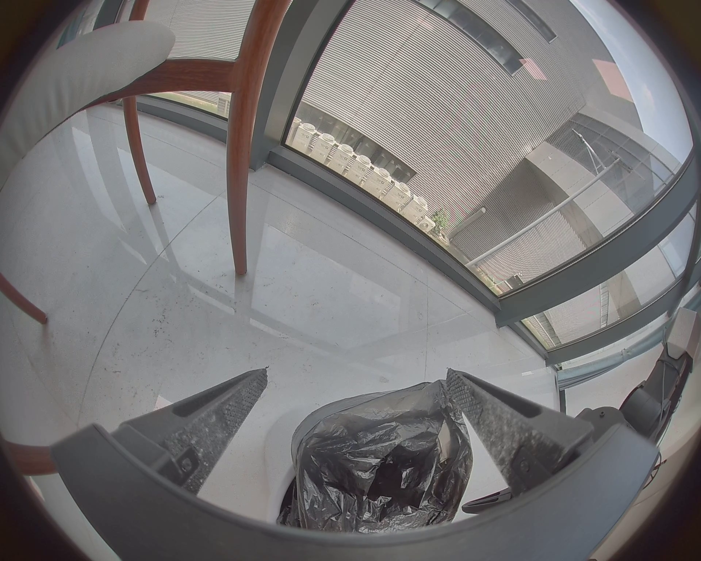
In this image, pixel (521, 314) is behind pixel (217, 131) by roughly 33 cm.
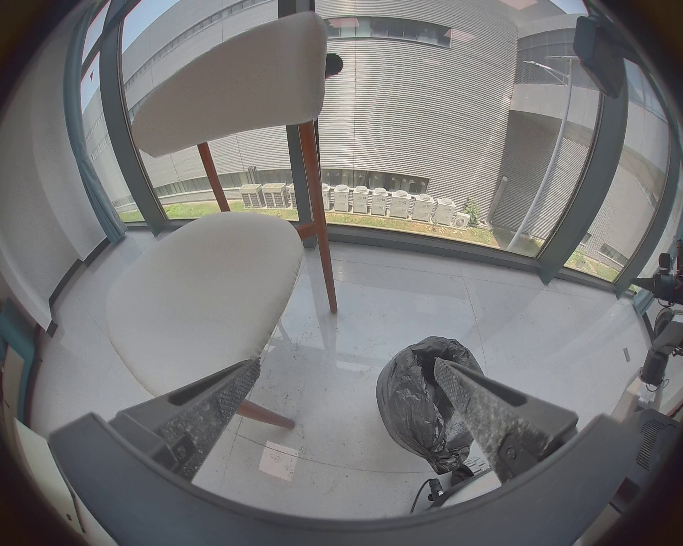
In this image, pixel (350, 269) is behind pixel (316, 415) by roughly 35 cm.
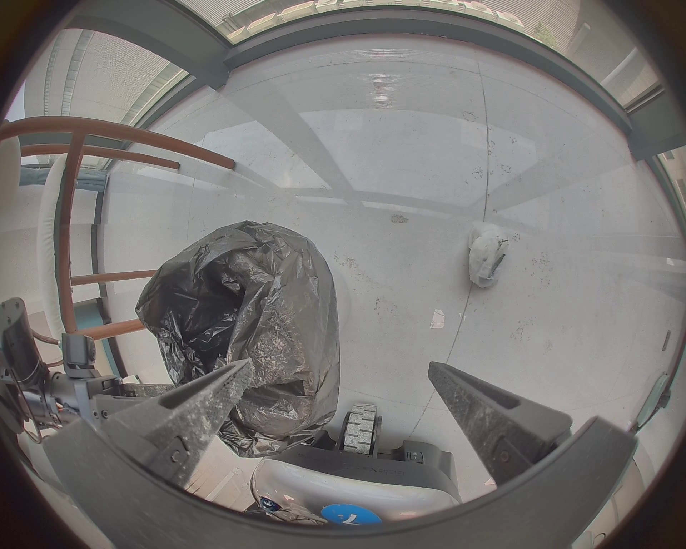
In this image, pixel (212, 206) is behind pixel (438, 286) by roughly 10 cm.
